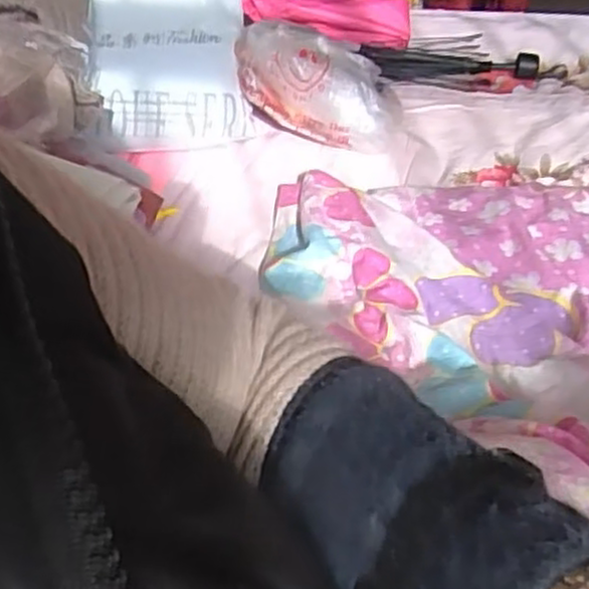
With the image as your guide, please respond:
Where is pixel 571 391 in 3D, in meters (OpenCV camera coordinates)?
(0.226, 0.079, 0.623)

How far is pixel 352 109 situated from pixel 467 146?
0.552 ft

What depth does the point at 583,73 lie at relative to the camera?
1089 millimetres

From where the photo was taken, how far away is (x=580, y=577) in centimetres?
19.7

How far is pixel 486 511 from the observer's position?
219 mm

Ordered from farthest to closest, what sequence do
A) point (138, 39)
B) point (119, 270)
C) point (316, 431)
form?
1. point (138, 39)
2. point (316, 431)
3. point (119, 270)

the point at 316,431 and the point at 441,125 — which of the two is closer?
the point at 316,431

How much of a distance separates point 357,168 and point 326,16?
0.301 meters

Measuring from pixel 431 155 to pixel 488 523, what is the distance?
823 millimetres

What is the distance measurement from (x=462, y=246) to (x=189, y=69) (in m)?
0.414

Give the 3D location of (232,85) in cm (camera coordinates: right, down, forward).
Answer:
(-7.9, -26.7, 97.3)

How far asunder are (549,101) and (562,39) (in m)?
0.177

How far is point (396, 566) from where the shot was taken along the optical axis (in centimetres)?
23.4

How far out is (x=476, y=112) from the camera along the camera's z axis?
105.4 centimetres

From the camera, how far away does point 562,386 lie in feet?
2.088

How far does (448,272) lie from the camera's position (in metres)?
0.788

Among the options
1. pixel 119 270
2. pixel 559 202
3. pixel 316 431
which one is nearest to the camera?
pixel 119 270

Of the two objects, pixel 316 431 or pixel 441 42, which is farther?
pixel 441 42

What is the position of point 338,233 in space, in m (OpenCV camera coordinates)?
(0.047, -0.066, 0.822)

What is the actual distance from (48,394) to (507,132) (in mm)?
980

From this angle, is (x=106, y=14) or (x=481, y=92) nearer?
(x=106, y=14)

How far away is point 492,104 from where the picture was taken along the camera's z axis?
1.063 meters

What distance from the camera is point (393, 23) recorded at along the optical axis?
1156 millimetres
